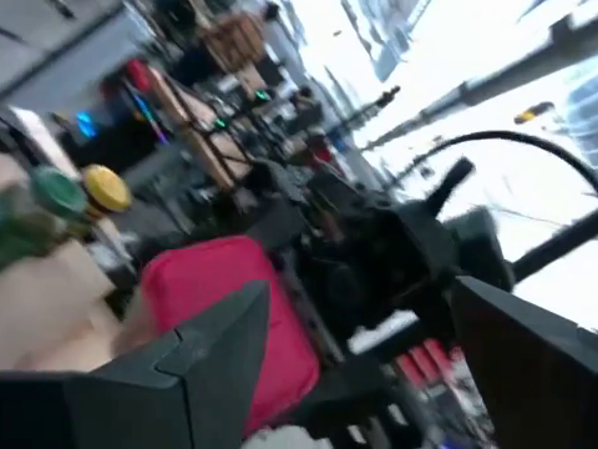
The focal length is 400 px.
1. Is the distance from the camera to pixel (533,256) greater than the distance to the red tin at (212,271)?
Yep.
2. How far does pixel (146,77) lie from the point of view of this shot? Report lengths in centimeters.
254.7 cm.
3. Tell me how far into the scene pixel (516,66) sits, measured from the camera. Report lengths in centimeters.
234.3 cm.
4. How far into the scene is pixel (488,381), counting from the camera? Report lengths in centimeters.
8.5 cm.
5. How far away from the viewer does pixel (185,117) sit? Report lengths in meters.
2.401 m.
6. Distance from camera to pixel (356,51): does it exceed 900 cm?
Nope.
